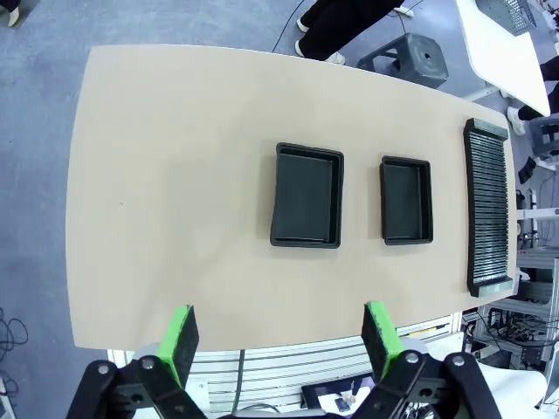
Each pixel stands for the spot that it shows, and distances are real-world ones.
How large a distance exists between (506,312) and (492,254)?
4.413 feet

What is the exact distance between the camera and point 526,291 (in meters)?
1.584

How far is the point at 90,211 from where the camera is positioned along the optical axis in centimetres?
49.6

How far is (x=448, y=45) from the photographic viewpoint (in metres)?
1.952

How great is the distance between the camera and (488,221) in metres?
0.738

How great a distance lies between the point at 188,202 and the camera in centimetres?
54.8

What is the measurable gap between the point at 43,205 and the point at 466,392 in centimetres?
159.6

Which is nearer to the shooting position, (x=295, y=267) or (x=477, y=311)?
(x=295, y=267)

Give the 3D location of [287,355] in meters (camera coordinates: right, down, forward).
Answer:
(0.020, 0.352, 0.729)

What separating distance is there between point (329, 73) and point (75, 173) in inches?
21.88

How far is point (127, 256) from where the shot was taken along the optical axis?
1.686 feet

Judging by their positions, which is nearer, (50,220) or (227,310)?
(227,310)

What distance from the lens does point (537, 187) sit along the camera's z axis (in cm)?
224.3

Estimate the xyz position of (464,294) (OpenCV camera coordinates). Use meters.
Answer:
(0.495, 0.217, 0.728)

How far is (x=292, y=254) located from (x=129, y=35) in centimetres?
145.4

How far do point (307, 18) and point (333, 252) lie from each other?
1474mm

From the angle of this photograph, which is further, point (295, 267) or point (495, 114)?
point (495, 114)

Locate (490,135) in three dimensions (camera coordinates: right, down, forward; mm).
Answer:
(609, -226, 749)

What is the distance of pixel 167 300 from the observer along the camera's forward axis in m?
0.531

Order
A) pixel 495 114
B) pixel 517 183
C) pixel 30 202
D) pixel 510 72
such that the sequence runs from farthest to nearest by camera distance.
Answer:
pixel 517 183 → pixel 30 202 → pixel 510 72 → pixel 495 114

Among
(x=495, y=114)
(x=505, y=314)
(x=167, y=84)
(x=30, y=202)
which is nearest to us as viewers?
(x=167, y=84)

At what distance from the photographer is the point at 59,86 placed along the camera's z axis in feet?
3.931

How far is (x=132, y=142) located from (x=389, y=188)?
535 mm
